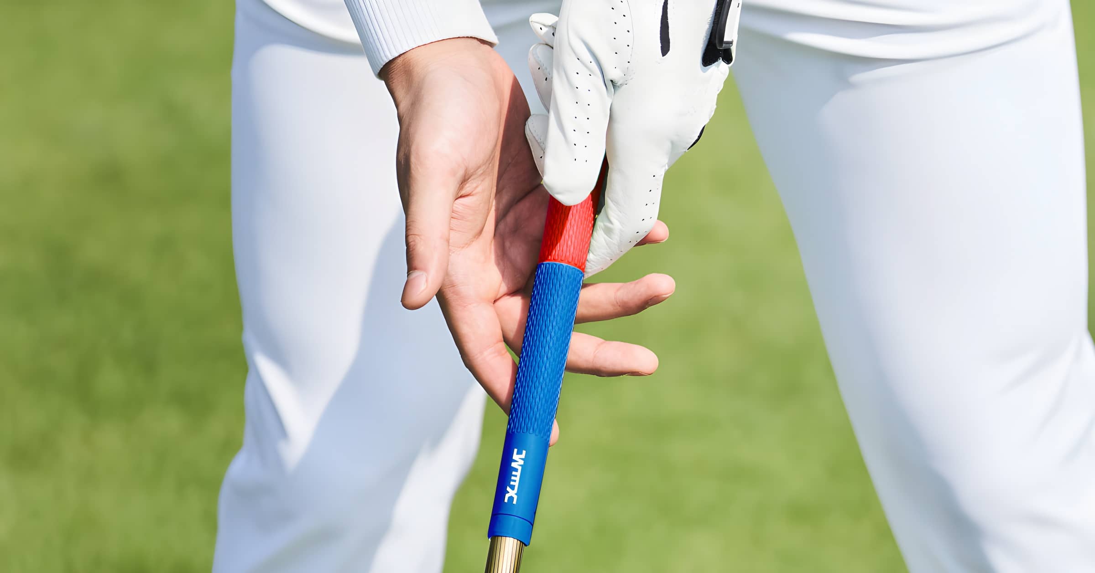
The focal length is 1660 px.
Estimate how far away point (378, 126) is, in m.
0.868
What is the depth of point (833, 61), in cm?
82.2
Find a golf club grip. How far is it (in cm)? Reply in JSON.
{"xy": [543, 364], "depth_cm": 76.3}
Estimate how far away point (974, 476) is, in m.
0.830
